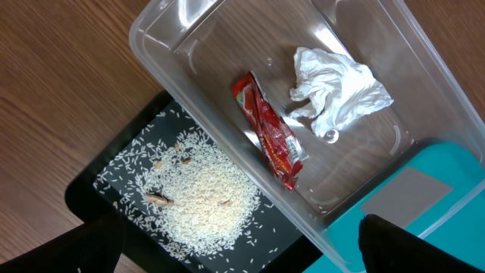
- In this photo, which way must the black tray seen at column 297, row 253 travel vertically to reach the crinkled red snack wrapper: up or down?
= up
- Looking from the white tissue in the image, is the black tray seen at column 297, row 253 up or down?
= down
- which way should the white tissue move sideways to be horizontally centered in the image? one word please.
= left
